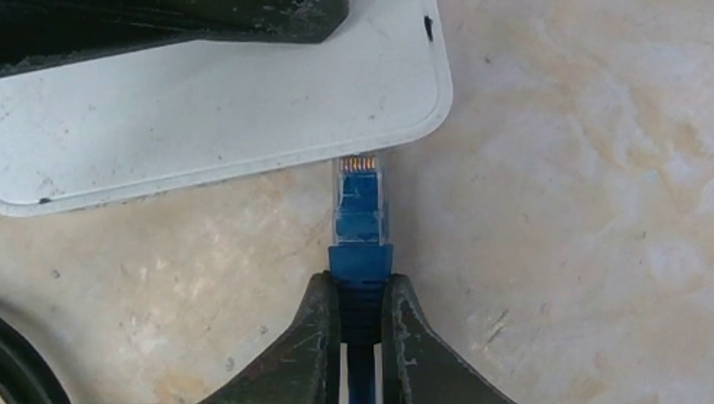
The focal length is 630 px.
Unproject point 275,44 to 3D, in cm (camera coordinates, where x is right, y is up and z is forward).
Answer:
(-1.7, 3.3, 13.3)

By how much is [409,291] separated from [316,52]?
2.11 inches

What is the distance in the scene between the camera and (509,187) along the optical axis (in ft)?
0.500

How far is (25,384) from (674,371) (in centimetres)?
15.9

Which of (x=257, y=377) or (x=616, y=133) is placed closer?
(x=257, y=377)

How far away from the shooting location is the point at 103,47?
0.343 ft

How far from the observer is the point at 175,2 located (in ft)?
0.346

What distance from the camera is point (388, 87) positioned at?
0.133 meters

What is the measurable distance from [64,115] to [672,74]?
0.465 ft

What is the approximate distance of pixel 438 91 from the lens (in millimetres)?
133

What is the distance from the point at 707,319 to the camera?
152mm

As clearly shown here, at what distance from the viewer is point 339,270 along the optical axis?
139 millimetres

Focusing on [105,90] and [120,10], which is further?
[105,90]

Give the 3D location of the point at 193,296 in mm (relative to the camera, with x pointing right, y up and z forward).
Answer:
(-40, -23, 155)

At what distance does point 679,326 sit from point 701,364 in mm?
11

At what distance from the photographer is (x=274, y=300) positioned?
0.155m

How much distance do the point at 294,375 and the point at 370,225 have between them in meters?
0.055

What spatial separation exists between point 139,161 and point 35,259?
43mm

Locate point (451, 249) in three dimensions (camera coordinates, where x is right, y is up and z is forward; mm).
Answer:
(23, -12, 153)

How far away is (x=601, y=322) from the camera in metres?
0.153
